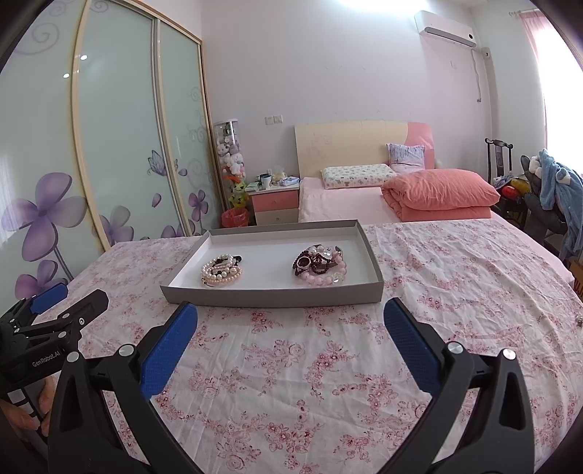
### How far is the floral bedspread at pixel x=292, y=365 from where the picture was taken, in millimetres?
about 210 millimetres

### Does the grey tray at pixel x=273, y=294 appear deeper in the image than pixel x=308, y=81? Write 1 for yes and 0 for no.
0

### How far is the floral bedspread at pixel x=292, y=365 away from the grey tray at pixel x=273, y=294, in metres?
about 0.095 metres

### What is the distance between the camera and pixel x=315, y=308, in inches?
about 11.2 inches

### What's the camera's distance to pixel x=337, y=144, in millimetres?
about 2060 millimetres

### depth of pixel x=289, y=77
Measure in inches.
about 73.1 inches

